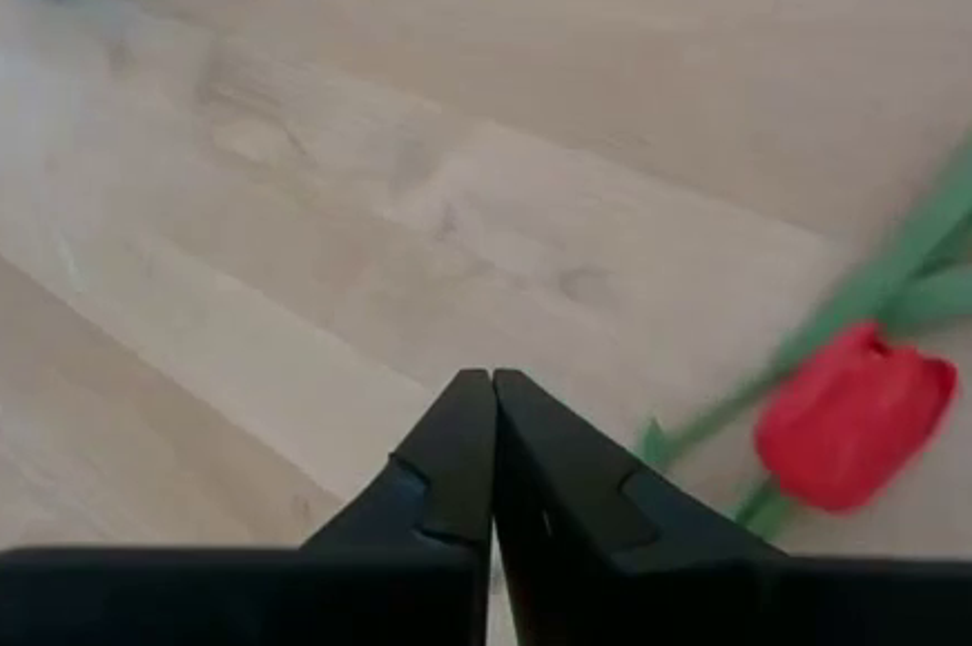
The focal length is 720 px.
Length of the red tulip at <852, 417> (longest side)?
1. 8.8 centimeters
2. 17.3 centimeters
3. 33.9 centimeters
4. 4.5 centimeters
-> 4. 4.5 centimeters
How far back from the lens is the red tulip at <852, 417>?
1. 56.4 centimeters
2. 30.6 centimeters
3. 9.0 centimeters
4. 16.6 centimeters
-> 4. 16.6 centimeters
